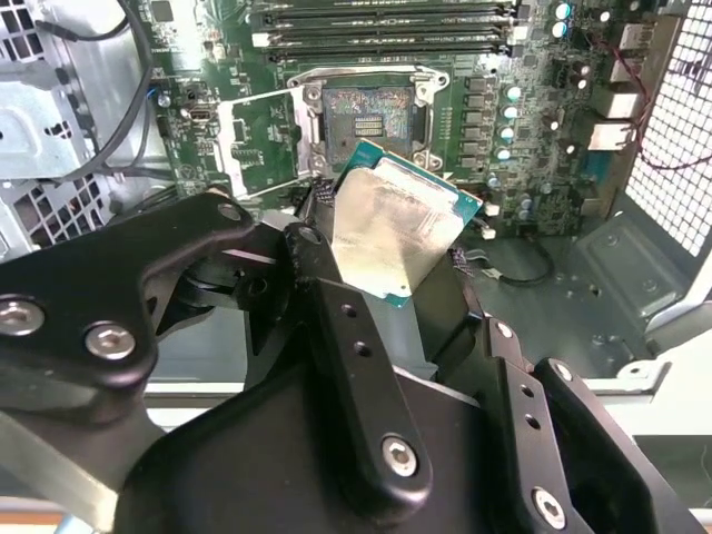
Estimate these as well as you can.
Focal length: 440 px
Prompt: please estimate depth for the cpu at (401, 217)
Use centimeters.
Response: 14.2cm

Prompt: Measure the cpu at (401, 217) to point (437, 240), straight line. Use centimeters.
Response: 1.5cm

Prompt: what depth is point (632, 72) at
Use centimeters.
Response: 25.4cm

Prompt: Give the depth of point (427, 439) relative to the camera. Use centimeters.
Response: 7.5cm

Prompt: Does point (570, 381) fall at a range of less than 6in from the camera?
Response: yes

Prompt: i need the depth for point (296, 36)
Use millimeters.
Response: 262mm

